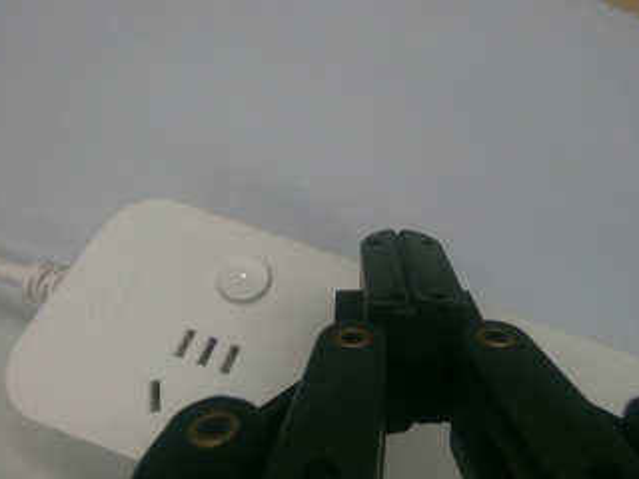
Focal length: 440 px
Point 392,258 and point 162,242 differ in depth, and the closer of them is point 392,258.
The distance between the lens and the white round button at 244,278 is 12 cm.
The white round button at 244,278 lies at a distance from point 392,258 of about 5 cm.
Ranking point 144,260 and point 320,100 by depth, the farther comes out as point 320,100.
